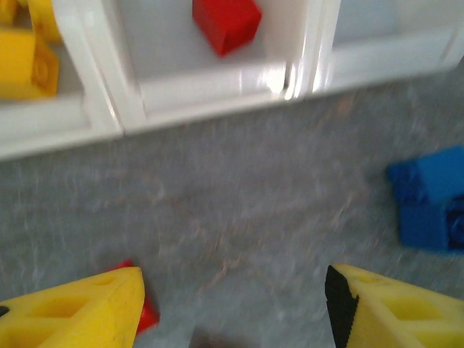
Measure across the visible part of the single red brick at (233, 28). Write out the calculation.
Physical size: about 4.3 cm
Edges: (199, 28), (257, 28)
Apparent size = 257 - 199 = 58 px
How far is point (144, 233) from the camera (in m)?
0.196
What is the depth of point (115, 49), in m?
0.141
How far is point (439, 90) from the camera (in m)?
0.238
